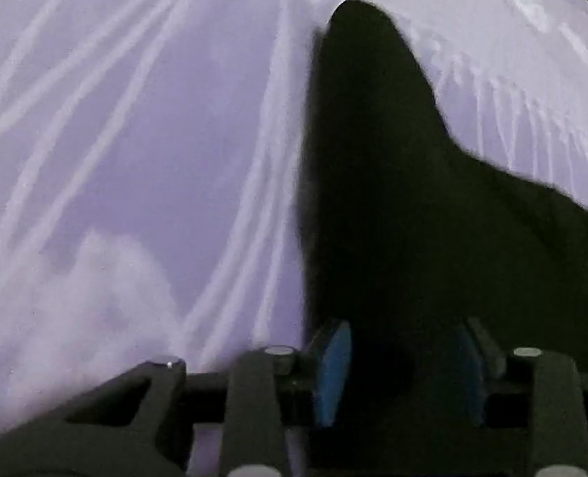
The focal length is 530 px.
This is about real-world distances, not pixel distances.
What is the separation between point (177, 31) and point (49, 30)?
6.5 cm

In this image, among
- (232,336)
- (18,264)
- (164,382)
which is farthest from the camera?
(232,336)

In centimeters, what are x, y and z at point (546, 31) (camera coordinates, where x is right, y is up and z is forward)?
(29.4, 24.9, 53.9)

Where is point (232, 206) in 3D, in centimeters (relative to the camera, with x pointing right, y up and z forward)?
(-2.4, 1.2, 20.7)

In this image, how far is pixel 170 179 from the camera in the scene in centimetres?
19.7

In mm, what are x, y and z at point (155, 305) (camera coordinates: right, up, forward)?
(-47, -22, 169)

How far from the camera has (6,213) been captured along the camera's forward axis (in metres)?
0.154

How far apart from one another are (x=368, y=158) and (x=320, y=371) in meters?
0.134

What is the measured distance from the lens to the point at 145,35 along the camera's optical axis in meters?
0.223

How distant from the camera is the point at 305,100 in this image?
0.263 metres

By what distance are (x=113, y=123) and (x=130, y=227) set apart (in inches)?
1.75

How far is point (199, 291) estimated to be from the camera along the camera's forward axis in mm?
182

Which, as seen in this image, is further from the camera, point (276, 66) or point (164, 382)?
point (276, 66)

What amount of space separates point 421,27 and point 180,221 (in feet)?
0.910

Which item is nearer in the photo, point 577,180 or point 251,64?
point 251,64

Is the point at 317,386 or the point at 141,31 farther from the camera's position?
the point at 141,31

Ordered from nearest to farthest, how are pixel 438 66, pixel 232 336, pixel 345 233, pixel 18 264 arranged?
pixel 18 264
pixel 232 336
pixel 345 233
pixel 438 66

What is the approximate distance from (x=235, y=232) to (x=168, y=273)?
35mm

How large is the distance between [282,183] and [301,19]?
0.413 feet

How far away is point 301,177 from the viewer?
9.26 inches

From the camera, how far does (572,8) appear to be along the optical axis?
0.694 meters

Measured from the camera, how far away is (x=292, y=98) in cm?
25.9

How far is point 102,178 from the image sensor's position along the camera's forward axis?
0.180m
